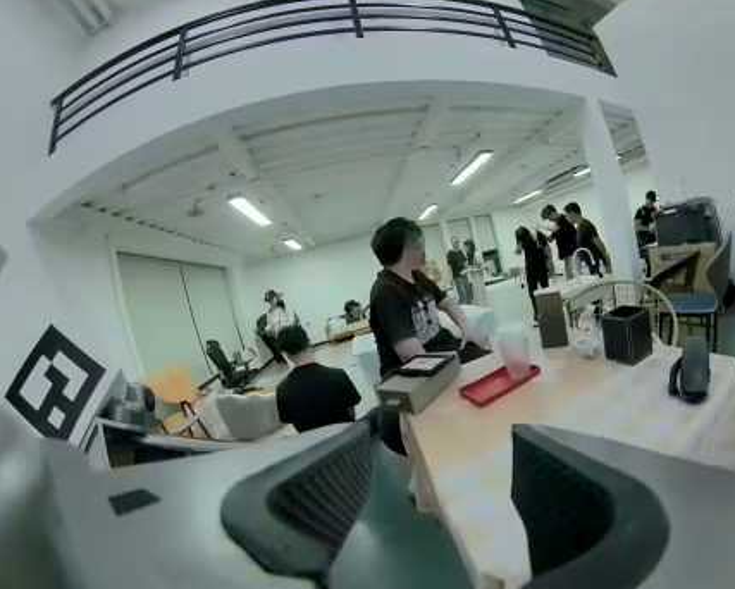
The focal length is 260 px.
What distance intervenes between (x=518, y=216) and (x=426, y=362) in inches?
193.23

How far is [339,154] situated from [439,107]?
1283 millimetres

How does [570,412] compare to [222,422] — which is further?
[222,422]

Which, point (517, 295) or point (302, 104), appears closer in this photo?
point (302, 104)

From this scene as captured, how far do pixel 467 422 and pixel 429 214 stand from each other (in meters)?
4.621

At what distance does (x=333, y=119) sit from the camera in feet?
7.308

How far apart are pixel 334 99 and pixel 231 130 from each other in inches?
35.70

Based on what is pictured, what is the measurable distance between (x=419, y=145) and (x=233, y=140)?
1.921 metres

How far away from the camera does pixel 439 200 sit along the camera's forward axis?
448.0cm

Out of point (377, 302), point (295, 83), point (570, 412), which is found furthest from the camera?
point (295, 83)

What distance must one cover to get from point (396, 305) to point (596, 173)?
2639mm

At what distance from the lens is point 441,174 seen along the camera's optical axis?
3905 millimetres

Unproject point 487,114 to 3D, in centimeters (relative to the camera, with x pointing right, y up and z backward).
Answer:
(126.5, 210.3, -240.0)

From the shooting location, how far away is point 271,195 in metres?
3.452

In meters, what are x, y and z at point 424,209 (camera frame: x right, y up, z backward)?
(1.015, 1.609, -4.661)

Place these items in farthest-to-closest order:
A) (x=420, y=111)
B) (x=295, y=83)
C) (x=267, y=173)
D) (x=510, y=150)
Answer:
(x=510, y=150) > (x=267, y=173) > (x=420, y=111) > (x=295, y=83)

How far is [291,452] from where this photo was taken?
0.078 metres

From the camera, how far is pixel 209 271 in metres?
4.897

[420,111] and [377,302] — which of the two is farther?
[420,111]

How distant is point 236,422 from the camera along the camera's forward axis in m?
2.707

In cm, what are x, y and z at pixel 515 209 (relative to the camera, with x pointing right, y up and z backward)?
(283.4, 172.1, -439.1)

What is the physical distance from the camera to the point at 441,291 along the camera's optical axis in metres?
1.332

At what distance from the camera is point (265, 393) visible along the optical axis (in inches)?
112.18
